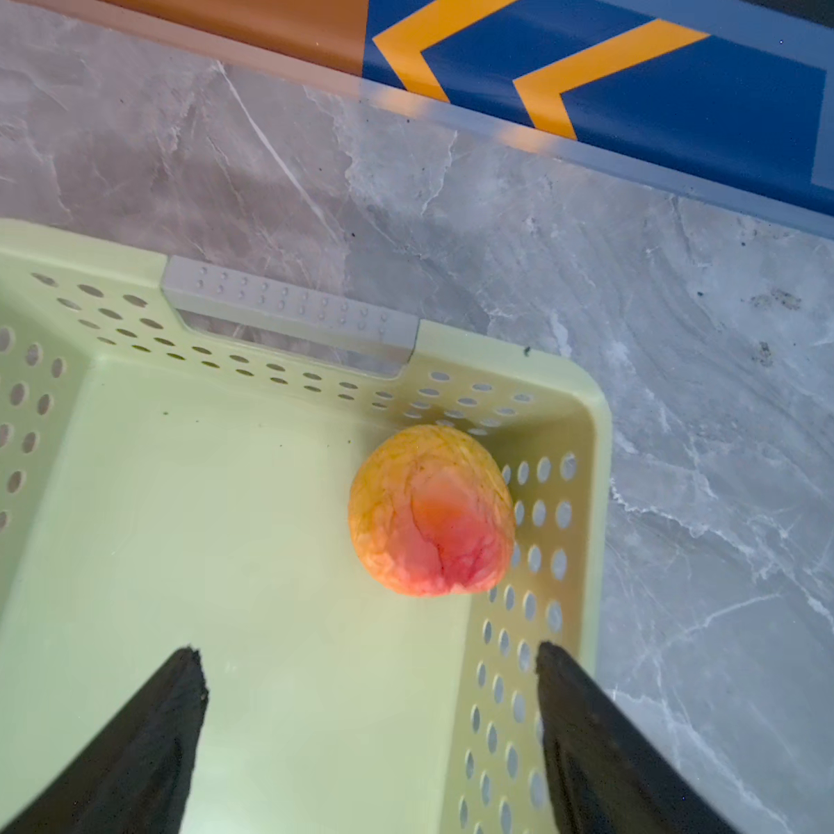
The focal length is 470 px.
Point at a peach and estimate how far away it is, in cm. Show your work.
Pixel: (431, 502)
Endpoints: (348, 516), (511, 504)
Size in the image = √((511 - 348)² + (516 - 504)²) = 163 px
True size ≈ 5.8 cm
Distance = focal length · true size / size in the image = 470 · 5.8 / 163 = 16.7 cm
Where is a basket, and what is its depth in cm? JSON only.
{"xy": [84, 499], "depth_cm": 20.0}
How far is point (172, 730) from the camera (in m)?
0.082
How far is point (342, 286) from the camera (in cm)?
23.6
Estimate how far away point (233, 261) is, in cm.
23.3
